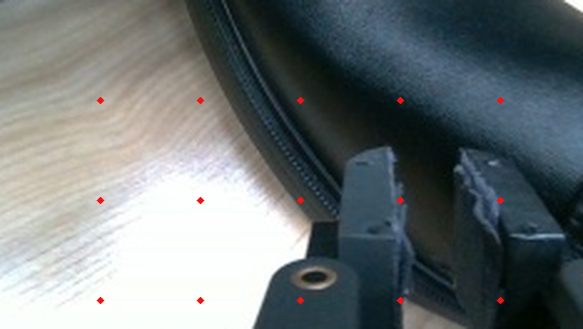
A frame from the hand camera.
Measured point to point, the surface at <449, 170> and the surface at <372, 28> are 4cm apart.
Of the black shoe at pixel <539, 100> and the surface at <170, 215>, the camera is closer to the black shoe at pixel <539, 100>.
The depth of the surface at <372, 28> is 13cm.
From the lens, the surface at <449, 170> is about 12cm away.
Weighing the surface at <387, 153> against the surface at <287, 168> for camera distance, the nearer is the surface at <387, 153>.
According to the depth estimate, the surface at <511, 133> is 11cm from the camera.
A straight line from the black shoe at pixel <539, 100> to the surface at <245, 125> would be 8cm long.
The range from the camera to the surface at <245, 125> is 16cm.
